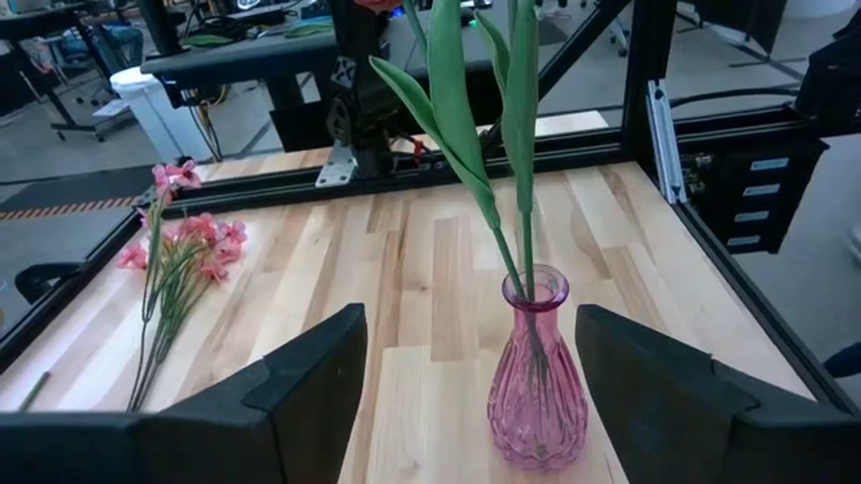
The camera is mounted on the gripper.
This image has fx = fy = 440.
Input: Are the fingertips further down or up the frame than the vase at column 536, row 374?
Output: The fingertips are further up in the frame.
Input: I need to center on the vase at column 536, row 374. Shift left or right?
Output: In the photo, the vase at column 536, row 374 is found to the right of the gripper.
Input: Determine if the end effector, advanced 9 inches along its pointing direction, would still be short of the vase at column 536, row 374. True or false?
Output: False
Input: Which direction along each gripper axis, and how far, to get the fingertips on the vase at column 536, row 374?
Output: In the end effector's own frame, reaching the vase at column 536, row 374 takes a move of 1.9 inches to the right, 4.1 inches down and 4.7 inches forward.
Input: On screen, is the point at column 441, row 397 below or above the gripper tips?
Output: In the picture, the point at column 441, row 397 is below the gripper tips.
